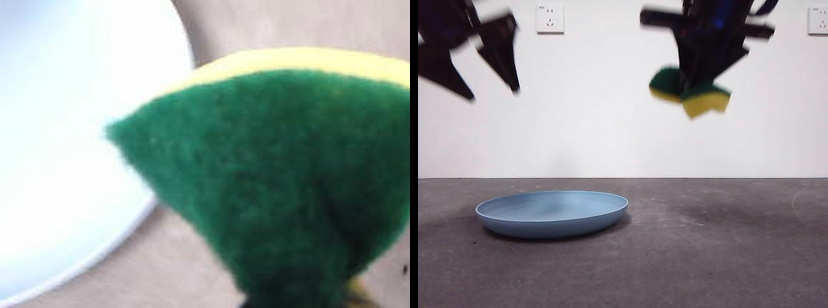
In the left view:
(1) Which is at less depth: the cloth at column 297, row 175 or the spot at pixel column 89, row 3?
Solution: cloth at column 297, row 175
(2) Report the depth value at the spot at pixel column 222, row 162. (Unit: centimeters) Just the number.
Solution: 10.4
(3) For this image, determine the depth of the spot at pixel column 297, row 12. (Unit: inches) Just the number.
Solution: 13.6
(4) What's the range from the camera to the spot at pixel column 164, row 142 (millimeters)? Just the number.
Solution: 110
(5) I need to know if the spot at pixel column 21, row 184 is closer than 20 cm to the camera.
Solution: No.
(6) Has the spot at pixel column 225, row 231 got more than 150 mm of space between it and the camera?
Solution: No.
